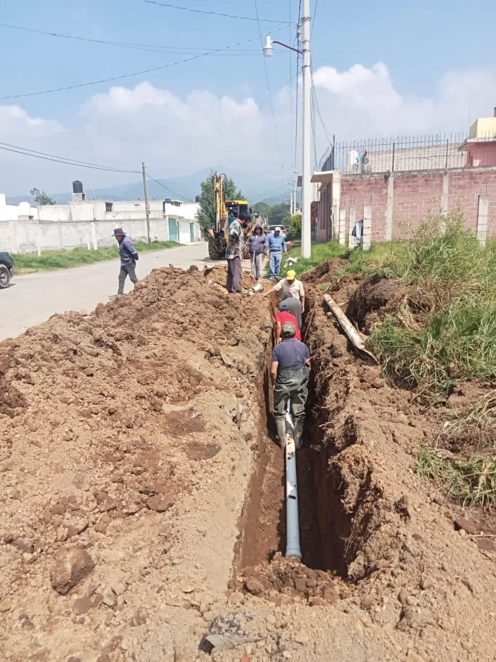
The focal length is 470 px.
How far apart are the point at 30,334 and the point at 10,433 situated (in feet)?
6.70

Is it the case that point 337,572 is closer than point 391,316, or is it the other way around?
point 337,572

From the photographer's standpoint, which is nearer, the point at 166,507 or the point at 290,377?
the point at 166,507

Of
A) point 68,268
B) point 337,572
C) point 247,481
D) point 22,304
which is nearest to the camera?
point 337,572

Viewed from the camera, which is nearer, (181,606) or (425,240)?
(181,606)

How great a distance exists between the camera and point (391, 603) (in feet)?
8.56

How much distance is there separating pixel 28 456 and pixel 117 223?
44.3m

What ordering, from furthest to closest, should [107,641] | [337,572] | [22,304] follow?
[22,304], [337,572], [107,641]

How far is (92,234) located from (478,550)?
3440 centimetres

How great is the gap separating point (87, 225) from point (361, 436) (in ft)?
137

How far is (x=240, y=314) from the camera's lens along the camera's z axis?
9.25m

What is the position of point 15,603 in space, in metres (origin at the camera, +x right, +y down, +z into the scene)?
(-1.32, 1.54, 2.64)

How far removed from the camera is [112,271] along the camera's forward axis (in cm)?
1998

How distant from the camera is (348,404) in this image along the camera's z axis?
5129mm

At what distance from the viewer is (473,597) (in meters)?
2.57

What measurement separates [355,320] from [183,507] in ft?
15.8

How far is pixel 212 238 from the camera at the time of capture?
73.3ft

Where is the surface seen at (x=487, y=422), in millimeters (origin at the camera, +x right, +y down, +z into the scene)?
(2033, 779, 3957)

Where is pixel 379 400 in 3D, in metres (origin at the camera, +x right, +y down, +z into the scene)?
(1.43, 0.75, 5.05)

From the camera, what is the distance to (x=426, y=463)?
12.6ft

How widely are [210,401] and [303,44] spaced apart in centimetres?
1334

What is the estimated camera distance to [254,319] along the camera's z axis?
9352 millimetres

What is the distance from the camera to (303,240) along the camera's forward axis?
1577 centimetres
